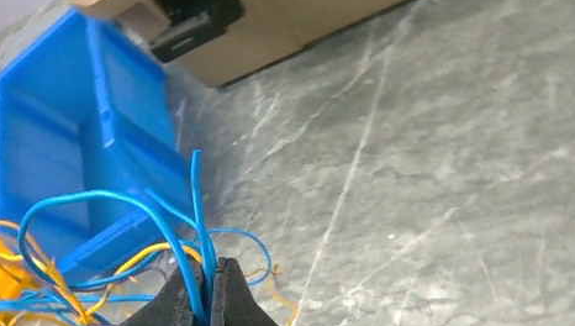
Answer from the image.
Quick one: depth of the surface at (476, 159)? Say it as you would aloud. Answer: Thirty-eight centimetres
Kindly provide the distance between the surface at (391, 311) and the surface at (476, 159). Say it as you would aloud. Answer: Twelve centimetres
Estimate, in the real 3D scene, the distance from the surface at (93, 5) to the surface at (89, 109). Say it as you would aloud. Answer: Twenty-five centimetres
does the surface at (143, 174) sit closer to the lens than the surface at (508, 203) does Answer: No
